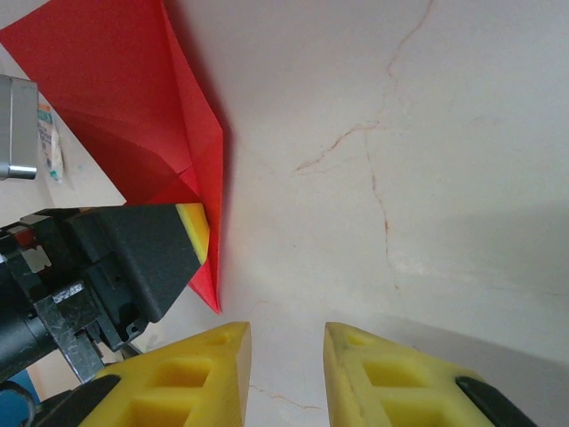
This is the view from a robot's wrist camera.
lens-to-plane at (133, 98) distance (centimetres)	19.6
camera-to-pixel (513, 161) distance (centimetres)	8.8
the plane at (133, 98) ↔ pixel (236, 238) distance (centimetres)	9.8
